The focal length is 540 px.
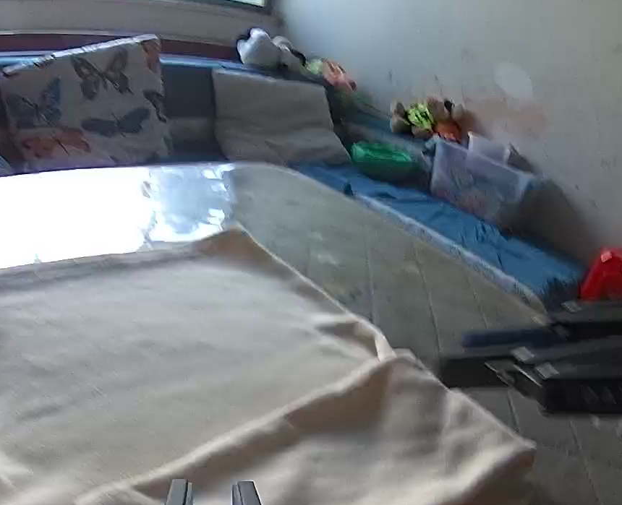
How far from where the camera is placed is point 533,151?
6.816 feet

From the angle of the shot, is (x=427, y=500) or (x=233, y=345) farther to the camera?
(x=233, y=345)

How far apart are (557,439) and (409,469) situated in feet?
0.427

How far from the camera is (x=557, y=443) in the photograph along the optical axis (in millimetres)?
299

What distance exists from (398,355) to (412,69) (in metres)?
2.394

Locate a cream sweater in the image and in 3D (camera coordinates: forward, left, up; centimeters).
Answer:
[121,347], at (28.0, 10.4, -5.1)

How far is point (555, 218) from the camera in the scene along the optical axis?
203.8cm

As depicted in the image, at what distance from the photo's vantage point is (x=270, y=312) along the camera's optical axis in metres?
0.351

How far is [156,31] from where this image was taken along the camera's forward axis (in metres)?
2.572

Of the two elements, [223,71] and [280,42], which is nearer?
[223,71]

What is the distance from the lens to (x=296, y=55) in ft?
8.021

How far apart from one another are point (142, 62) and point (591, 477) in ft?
6.228

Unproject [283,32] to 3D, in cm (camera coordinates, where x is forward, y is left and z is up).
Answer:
(303.8, 11.0, 133.0)

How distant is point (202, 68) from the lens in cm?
206.2

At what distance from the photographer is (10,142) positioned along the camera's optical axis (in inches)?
60.08

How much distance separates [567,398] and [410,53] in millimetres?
2513

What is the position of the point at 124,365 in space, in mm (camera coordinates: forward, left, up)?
(265, 97, -58)

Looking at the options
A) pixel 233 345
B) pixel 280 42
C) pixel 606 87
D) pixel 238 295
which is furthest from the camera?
pixel 280 42
